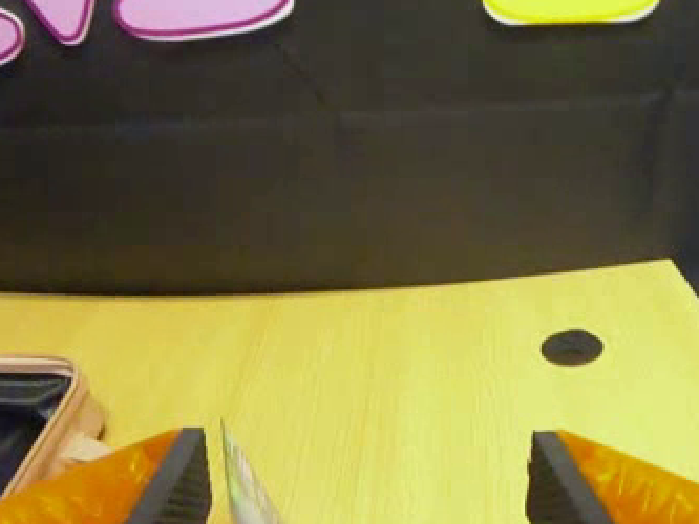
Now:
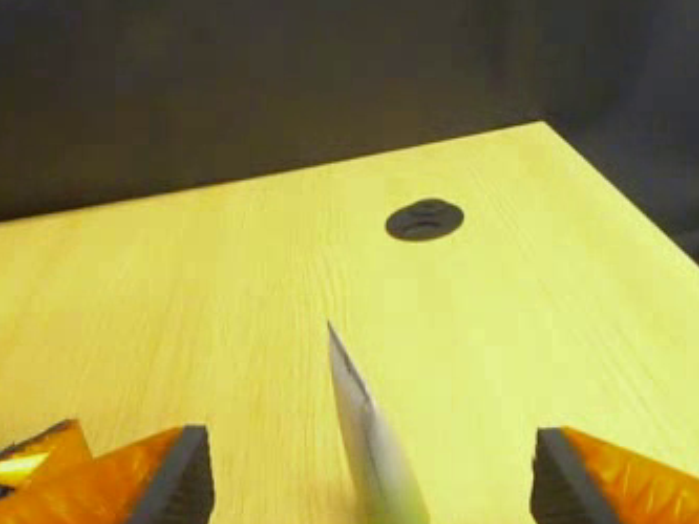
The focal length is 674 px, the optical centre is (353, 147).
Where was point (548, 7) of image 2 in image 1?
[693, 171]
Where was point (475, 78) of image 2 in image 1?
[620, 215]
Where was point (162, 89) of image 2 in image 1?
[366, 214]
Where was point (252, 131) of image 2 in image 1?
[435, 253]
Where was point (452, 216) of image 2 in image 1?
[593, 346]
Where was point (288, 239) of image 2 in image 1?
[462, 354]
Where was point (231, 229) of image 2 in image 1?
[412, 338]
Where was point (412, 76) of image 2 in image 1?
[573, 220]
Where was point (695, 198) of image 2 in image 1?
out of view
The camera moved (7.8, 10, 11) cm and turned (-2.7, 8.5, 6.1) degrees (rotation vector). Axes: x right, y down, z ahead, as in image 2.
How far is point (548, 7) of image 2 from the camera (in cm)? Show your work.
In image 1: (693, 171)
Lens distortion: too large to triangulate
Depth ≈ 54.2 cm
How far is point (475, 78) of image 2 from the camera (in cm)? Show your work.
In image 1: (620, 215)
Lens distortion: too large to triangulate
Depth ≈ 56.8 cm
